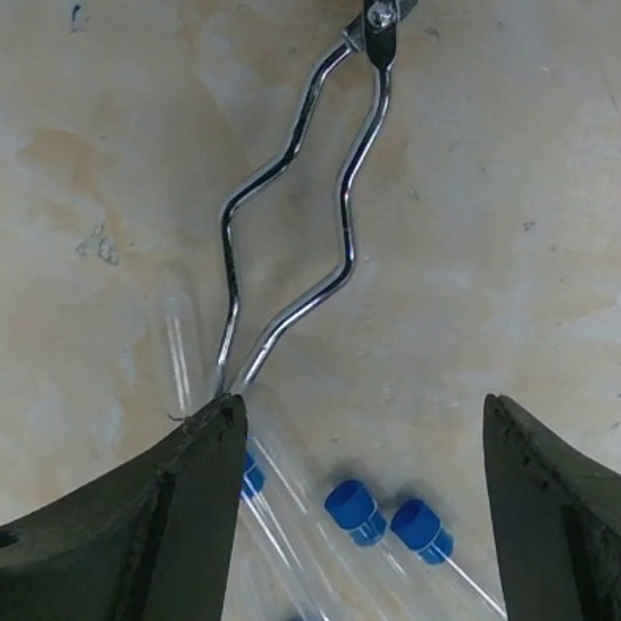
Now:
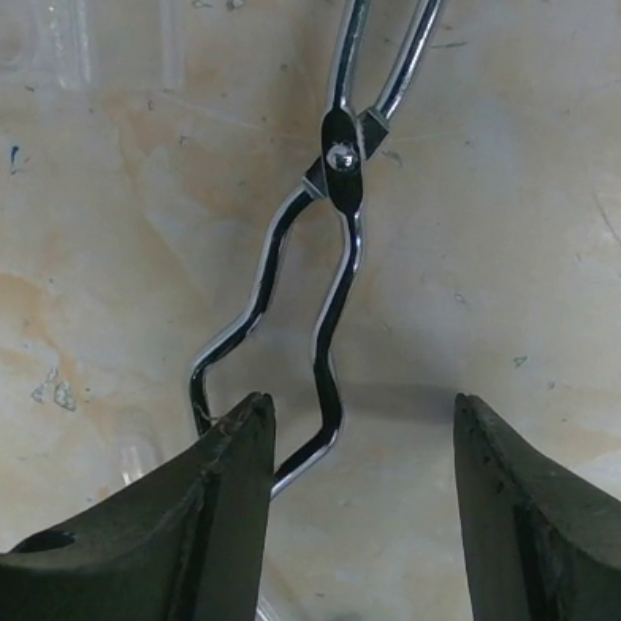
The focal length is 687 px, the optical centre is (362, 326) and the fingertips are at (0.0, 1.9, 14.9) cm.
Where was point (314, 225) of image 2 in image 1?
[356, 94]
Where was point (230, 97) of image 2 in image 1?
out of view
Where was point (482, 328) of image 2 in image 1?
[499, 196]
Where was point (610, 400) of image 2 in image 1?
[603, 263]
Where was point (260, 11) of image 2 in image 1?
out of view
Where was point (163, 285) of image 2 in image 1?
[211, 146]
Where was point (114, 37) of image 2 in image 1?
out of view
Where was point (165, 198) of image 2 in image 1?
[220, 63]
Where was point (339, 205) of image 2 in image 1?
[374, 59]
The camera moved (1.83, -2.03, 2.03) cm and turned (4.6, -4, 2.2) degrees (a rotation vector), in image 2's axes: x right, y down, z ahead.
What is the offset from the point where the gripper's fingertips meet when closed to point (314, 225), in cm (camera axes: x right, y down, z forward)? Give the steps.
In image 1: (356, 94)
Lens distortion: small
Corrected for the turn = (356, 94) rotated by (-4.6, 4, -2.2) degrees = (396, 153)
Parallax in x = 396 - 314 = 82 px
Pixels from centre = 396 - 362 = 34 px
Depth = (focal length * move right - pixels from centre * move ahead) / parallax = (687 * 1.83 - 34 * 2.03) / 82 = (1257.21 - 69.02) / 82 = 1188.19 / 82 = 14.5 cm
Right of the camera = (x - centre x) * depth / focal length = (314 - 362) * 14.5 / 687 = -1.0 cm
Down from the camera = (y - centre y) * depth / focal length = (225 - 326) * 14.5 / 687 = -2.1 cm
Offset = (right, down, depth) - fingertips = (-1.0, -2.1, 14.5) - (0.0, 1.9, 14.9) = (-1.0, -4.0, -0.4) cm
If I closed now, would that point be between the fingertips? no
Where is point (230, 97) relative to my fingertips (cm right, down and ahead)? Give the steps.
In image 1: out of view, so can't triangulate
Depth: about 13.9 cm
Right of the camera = (x - centre x) * depth / focal length = (230 - 362) * 13.9 / 687 = -2.7 cm
Down from the camera = (y - centre y) * depth / focal length = (97 - 326) * 13.9 / 687 = -4.6 cm
Offset = (right, down, depth) - fingertips = (-2.7, -4.6, 13.9) - (0.0, 1.9, 14.9) = (-2.7, -6.5, -1.0) cm
If I closed now, would that point be between the fingertips? no
